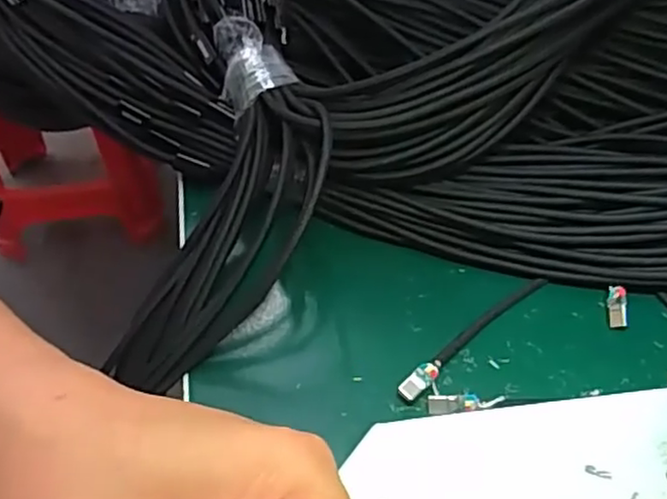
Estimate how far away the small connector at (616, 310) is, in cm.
31.1
